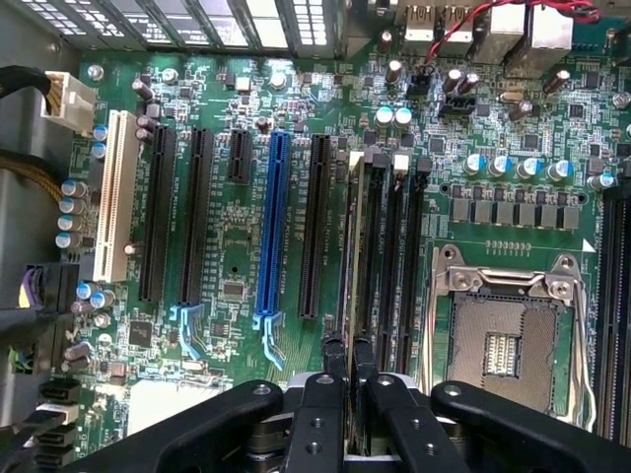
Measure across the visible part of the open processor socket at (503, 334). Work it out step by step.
Real span ≈ 7.6 cm
Endpoints: (423, 329), (586, 341)
Span in pixels = √((586 - 423)² + (341 - 329)²) = 163 px
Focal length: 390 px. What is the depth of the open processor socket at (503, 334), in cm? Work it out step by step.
Distance = focal length · real span / span in pixels = 390 · 7.6 / 163 = 18.2 cm
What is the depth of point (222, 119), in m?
0.20
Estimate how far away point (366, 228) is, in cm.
19.2
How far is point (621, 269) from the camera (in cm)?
18.4
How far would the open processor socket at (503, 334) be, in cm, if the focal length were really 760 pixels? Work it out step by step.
Distance = focal length · real span / span in pixels = 760 · 7.6 / 163 = 35.4 cm
